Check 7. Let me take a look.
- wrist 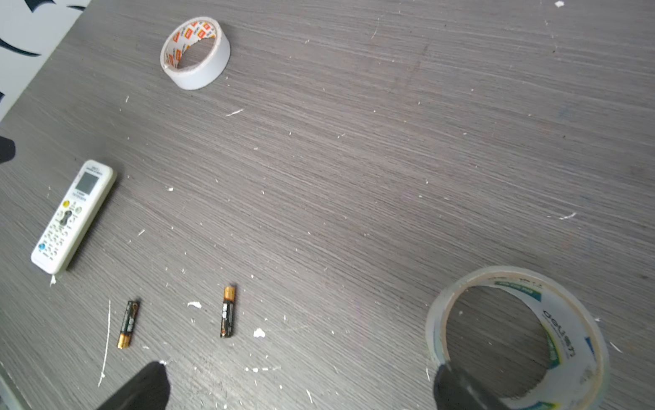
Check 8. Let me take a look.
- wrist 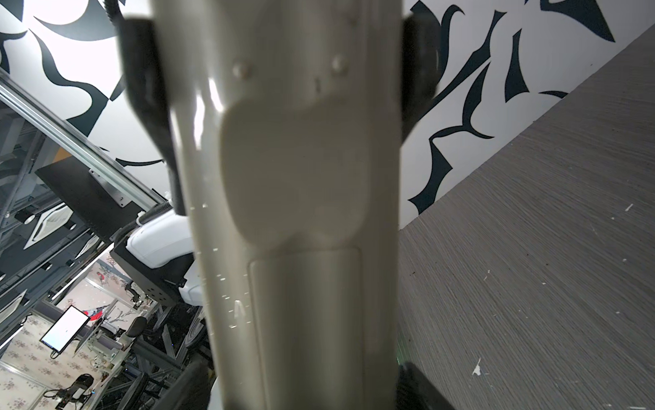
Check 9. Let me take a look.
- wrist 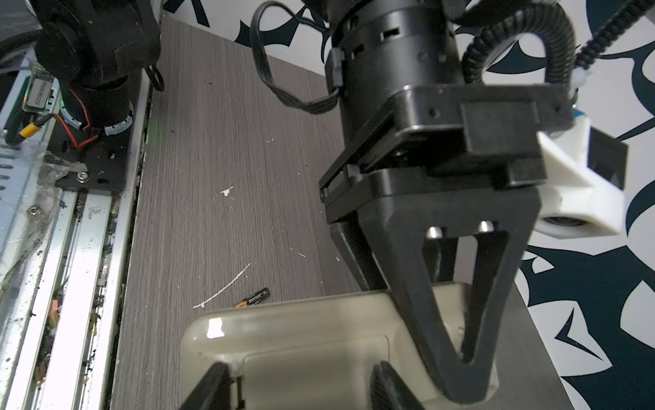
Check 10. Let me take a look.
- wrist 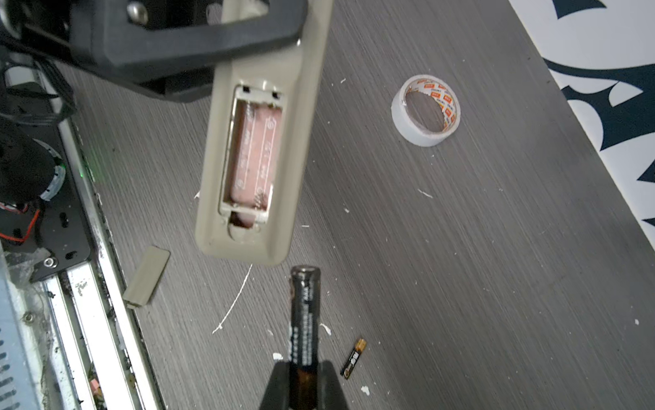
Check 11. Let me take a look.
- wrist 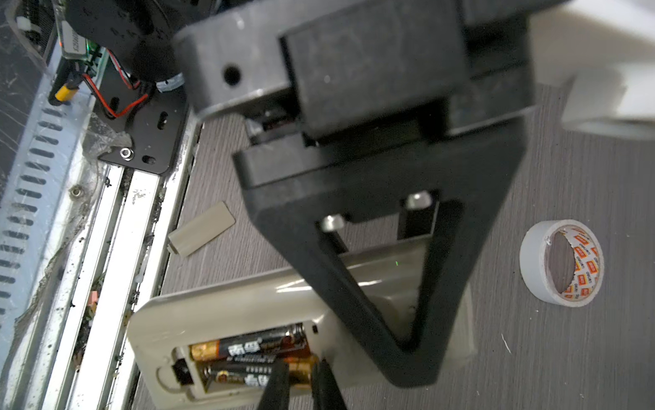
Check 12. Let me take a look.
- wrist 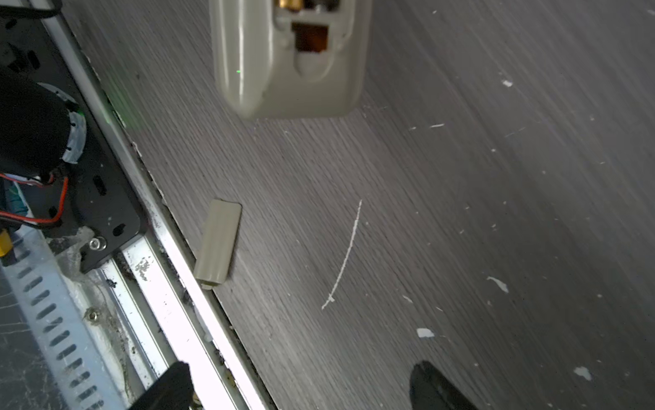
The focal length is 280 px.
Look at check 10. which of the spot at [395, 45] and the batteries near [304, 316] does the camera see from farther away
The spot at [395, 45].
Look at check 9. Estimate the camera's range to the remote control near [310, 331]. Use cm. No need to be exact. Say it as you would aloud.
Ten centimetres.
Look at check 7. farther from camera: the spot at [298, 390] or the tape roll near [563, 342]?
The spot at [298, 390].
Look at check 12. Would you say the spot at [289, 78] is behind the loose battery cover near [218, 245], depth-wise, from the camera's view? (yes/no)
No.
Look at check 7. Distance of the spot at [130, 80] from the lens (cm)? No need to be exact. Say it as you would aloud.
Forty-one centimetres.
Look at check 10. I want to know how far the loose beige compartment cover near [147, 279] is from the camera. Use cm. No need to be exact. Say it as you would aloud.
Twenty-eight centimetres.
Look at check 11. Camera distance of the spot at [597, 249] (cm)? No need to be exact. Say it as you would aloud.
Thirty-six centimetres.
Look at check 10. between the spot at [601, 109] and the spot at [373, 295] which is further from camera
The spot at [601, 109].
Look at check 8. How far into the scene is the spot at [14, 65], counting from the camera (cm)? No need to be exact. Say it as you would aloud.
Fifty-one centimetres.
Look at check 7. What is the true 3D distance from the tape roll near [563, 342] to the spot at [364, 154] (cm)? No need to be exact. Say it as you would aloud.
Twenty centimetres.
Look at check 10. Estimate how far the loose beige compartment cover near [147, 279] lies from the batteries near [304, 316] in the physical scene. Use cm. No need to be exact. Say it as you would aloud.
Twenty-seven centimetres.
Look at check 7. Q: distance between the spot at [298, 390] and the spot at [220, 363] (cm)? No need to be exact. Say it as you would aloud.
Eight centimetres.
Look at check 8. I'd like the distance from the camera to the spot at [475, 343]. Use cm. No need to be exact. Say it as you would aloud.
Thirty-eight centimetres.
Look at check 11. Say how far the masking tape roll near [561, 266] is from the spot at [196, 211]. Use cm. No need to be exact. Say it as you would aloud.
Forty-three centimetres.
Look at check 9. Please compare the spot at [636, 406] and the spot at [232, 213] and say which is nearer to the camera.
The spot at [232, 213].
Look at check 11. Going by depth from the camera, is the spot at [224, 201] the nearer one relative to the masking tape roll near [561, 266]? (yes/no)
Yes.
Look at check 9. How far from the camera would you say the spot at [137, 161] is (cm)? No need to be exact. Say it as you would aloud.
Thirty-three centimetres.
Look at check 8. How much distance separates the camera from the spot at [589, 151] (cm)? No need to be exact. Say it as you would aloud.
Forty-four centimetres.
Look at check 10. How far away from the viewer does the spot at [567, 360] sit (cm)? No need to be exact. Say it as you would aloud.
Forty centimetres.
